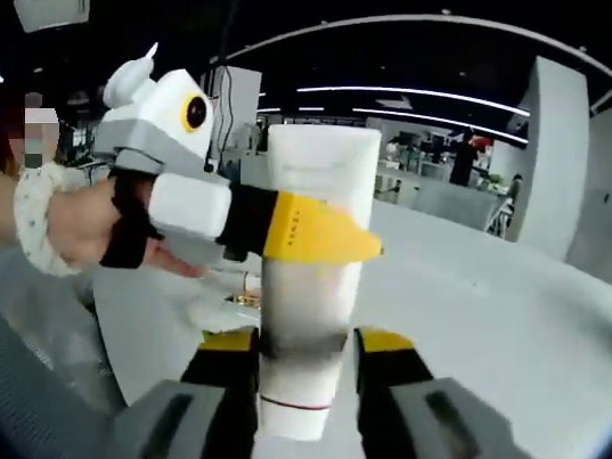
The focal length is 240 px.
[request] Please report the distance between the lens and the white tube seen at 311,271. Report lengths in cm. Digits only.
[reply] 9.9
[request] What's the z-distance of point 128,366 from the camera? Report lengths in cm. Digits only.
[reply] 19.3
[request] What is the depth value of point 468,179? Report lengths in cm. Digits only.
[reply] 323.6
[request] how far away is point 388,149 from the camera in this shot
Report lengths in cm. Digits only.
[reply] 494.8
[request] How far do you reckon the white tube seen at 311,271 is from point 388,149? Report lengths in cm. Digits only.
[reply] 549.1
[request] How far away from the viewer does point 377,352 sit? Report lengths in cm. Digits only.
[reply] 8.6
